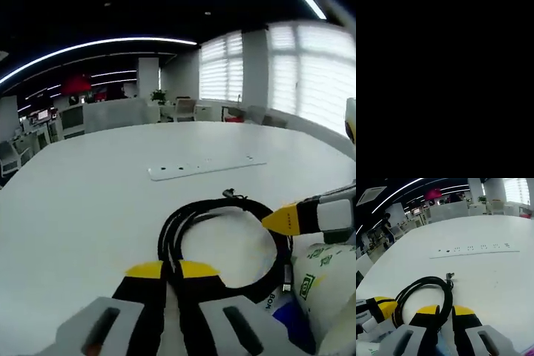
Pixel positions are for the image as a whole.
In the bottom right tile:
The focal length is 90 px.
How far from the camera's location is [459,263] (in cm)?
21.9

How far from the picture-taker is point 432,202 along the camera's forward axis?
90.51 inches

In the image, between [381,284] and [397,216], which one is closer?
[381,284]

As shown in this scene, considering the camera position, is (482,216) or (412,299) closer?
(412,299)

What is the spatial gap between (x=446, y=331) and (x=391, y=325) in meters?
0.118

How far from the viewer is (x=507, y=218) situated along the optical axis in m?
0.488

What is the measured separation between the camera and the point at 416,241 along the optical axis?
1.494ft

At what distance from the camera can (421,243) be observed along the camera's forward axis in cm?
39.8

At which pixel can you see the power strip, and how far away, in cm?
(474,249), 25.0 cm

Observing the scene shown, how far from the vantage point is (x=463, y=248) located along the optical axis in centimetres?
27.1

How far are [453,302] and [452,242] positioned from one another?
0.234 m

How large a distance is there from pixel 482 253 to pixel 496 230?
212 mm

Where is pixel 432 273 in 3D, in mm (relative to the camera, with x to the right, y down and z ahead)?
(-30, 16, 217)

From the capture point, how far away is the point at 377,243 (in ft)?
11.383

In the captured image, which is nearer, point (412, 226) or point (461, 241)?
point (461, 241)

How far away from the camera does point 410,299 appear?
0.171 metres

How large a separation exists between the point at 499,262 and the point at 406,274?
0.261 metres

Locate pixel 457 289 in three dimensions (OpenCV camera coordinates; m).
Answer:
(0.024, 0.044, 0.164)
